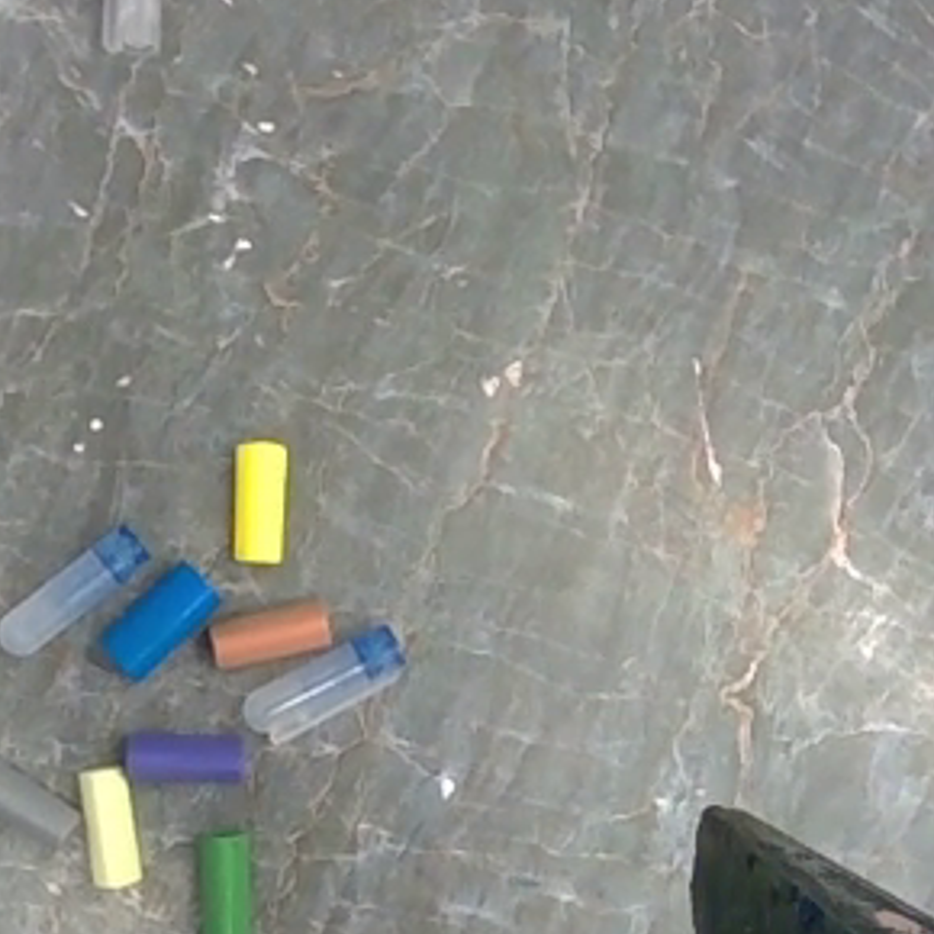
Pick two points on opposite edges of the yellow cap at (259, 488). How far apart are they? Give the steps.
Actual size ≈ 3.1 cm
Edge pixels: (256, 562), (262, 443)
Size in pixels = √((262 - 256)² + (562 - 443)²) = 119 px
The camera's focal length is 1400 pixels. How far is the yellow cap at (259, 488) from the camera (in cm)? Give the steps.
Distance from the camera = focal length × actual size / size in pixels = 1400 × 3.1 / 119 = 36.5 cm
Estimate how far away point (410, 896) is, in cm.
37.1
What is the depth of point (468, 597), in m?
0.37
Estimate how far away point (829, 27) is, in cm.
37.0
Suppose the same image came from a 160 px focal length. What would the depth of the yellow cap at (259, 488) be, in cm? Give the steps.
Distance from the camera = focal length × actual size / size in pixels = 160 × 3.1 / 119 = 4.2 cm
